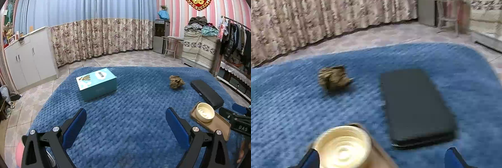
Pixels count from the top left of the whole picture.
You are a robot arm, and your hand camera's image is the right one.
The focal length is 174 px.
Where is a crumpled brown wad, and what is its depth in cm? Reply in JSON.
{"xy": [334, 80], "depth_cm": 26.1}
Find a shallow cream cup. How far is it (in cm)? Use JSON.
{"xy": [344, 151], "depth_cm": 17.7}
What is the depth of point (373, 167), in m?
0.169
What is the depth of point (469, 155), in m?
0.163
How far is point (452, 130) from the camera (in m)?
0.178
